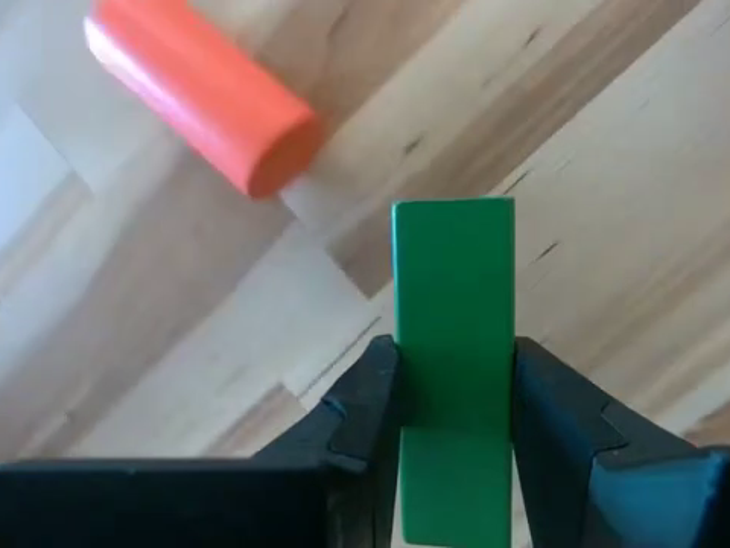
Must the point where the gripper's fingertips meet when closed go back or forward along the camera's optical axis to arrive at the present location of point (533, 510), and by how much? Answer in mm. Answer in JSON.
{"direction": "back", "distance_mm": 28}

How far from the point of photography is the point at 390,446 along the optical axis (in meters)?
0.075

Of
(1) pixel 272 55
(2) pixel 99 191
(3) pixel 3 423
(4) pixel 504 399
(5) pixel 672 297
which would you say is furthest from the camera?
(3) pixel 3 423

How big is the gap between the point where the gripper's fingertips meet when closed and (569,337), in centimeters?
4.9

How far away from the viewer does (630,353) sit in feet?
0.439

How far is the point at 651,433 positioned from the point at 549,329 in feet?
0.255

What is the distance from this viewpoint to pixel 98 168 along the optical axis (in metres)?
0.172

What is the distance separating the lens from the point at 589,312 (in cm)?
13.6

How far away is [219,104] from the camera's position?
131mm

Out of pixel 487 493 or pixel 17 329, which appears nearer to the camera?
pixel 487 493

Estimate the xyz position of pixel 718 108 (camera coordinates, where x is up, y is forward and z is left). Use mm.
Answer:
(44, 122, -94)

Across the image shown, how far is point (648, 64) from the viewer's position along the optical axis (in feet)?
0.413

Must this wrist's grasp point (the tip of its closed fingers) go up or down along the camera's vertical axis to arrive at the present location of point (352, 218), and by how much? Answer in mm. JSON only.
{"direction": "up", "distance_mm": 37}

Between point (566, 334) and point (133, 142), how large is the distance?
150 millimetres

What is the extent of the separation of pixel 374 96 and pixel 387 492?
11.1 cm

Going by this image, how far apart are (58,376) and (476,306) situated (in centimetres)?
16.3

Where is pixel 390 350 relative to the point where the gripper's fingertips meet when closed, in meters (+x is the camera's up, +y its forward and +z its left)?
(0.005, -0.011, 0.015)

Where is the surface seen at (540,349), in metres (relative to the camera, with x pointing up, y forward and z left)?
(-0.015, 0.096, -0.036)

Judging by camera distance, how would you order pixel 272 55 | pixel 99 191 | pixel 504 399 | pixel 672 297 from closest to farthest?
pixel 504 399 → pixel 672 297 → pixel 272 55 → pixel 99 191

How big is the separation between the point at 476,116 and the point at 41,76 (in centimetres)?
14.6

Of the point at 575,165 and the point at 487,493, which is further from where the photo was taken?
the point at 575,165

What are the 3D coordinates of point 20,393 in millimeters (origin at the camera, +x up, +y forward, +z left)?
(-44, 190, 125)

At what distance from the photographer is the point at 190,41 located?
134mm

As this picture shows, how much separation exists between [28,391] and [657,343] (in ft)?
0.701

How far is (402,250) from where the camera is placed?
95mm

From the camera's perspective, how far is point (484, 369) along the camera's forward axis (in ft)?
0.302
